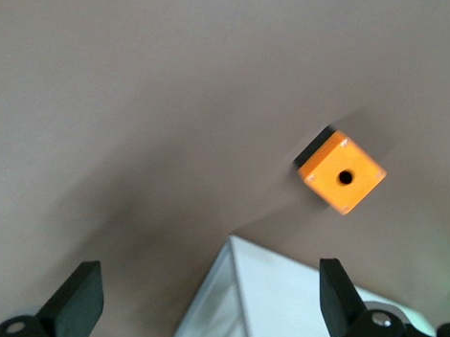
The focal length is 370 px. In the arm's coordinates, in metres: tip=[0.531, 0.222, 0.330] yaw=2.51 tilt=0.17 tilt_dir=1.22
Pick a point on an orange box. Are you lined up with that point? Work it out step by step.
Orange box: pixel (342, 172)
Going straight down, the gripper lands at: (211, 105)
Error right in the image ≈ 0.164 m
Error up in the image ≈ -0.080 m
Image right, in the arm's axes = (cos(yaw), sin(yaw)) = (cos(2.51), sin(2.51)) = (-0.807, 0.590)
Image up, in the arm's axes = (-sin(yaw), cos(yaw)) = (-0.590, -0.807)
Move = error right · image right + error up · image up = 0.164 · (-0.807, 0.590) + (-0.080) · (-0.590, -0.807) = (-0.085, 0.161) m
New position = tip + move = (0.531, 0.222) + (-0.085, 0.161) = (0.446, 0.383) m
Length of the move = √((-0.085)² + 0.161²) = 0.182 m
Lined up (within 0.02 m)? 0.182 ≥ 0.02, so no
